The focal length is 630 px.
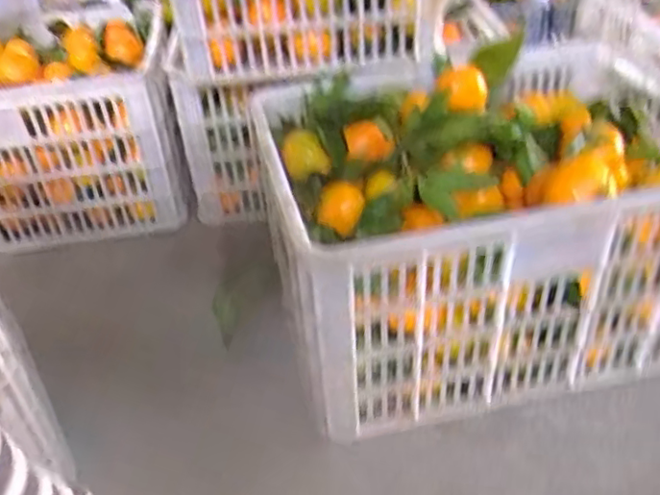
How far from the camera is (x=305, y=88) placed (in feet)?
2.58

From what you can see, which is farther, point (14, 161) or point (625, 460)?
point (14, 161)

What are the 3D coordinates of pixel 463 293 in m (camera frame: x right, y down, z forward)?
(0.125, 0.044, 0.604)

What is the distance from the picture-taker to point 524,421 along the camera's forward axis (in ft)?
2.29

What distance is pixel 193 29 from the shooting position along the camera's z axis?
0.76 m

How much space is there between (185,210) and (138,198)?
0.07 meters

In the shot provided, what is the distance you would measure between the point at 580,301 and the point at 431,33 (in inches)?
15.55

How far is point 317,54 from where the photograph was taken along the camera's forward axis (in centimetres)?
80.1

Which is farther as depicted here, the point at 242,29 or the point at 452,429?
the point at 242,29

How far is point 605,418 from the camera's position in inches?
26.85

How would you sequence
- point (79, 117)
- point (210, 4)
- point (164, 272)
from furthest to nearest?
point (164, 272) > point (79, 117) > point (210, 4)

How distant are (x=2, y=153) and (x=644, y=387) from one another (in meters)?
0.88

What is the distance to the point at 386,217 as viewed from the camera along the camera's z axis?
2.215 ft

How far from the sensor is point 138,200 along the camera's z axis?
38.28 inches

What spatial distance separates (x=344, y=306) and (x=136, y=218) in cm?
53.3

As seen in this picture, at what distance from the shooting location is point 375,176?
693mm

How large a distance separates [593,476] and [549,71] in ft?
1.70

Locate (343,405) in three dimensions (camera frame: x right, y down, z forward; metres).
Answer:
(0.013, 0.162, 0.653)

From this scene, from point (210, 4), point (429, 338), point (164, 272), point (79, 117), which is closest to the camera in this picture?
point (429, 338)

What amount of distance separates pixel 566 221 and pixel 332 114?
0.34 meters

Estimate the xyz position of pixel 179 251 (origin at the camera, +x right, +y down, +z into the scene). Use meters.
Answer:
(-0.240, 0.006, 0.998)

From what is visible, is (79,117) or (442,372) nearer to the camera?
(442,372)

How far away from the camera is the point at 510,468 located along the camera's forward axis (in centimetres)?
65.5
